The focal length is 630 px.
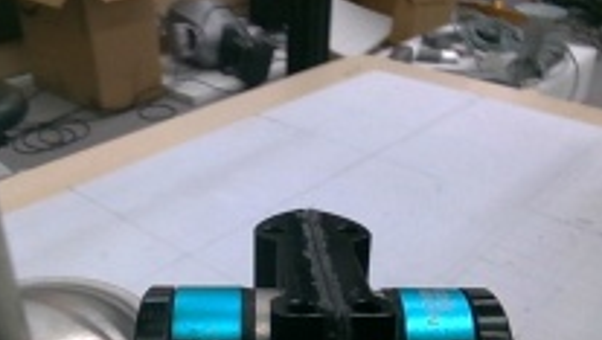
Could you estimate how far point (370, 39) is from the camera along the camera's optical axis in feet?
9.118

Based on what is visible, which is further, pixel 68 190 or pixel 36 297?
pixel 68 190

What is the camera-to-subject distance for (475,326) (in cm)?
8.2

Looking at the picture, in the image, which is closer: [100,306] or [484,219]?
[100,306]

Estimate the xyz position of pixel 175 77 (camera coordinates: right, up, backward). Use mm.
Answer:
(-551, 403, -2777)

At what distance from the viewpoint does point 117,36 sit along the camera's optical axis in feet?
7.721

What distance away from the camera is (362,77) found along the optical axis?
72.8 cm

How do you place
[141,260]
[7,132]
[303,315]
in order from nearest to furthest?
1. [303,315]
2. [141,260]
3. [7,132]

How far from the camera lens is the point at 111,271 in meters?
0.368

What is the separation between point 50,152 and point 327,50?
1.018 metres

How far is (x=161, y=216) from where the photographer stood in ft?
1.409

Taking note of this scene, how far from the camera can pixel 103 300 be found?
0.338 meters

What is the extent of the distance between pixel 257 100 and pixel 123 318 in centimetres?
36.7

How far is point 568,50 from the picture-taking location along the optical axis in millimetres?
2497

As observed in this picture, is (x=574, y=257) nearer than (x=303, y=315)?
No

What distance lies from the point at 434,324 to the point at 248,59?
2698mm

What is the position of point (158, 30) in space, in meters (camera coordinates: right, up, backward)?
(-0.562, 0.543, -2.498)

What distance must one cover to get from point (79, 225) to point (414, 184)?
248 mm

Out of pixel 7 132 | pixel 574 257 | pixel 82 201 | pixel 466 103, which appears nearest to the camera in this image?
pixel 574 257

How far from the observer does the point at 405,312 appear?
0.269 ft

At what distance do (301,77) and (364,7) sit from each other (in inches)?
95.99

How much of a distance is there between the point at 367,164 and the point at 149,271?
0.717ft

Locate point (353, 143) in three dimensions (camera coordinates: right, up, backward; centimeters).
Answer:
(4.4, 2.1, -55.7)
